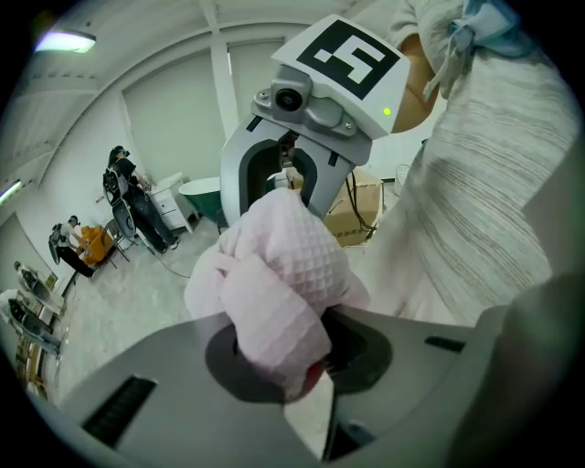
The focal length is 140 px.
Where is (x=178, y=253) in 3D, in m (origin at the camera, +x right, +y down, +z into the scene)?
(-1.530, 0.265, 1.524)

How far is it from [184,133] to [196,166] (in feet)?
1.833

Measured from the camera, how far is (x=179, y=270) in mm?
1309

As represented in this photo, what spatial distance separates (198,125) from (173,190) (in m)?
1.041

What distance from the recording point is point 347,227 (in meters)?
1.165

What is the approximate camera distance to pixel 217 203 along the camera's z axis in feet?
5.074

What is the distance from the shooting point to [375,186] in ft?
3.263

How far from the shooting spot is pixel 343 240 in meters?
1.291

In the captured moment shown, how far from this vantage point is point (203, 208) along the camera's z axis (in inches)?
60.24

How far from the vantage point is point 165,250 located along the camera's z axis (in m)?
1.584

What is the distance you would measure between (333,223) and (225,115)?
6.677ft

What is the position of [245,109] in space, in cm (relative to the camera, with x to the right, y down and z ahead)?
(-69.8, -183.3, 154.8)

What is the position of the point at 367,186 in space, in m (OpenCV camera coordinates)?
(0.594, -0.374, 0.985)

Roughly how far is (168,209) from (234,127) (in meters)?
1.489

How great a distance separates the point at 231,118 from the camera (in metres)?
1.491

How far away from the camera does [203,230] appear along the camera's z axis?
6.104ft

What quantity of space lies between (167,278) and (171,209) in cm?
95.4
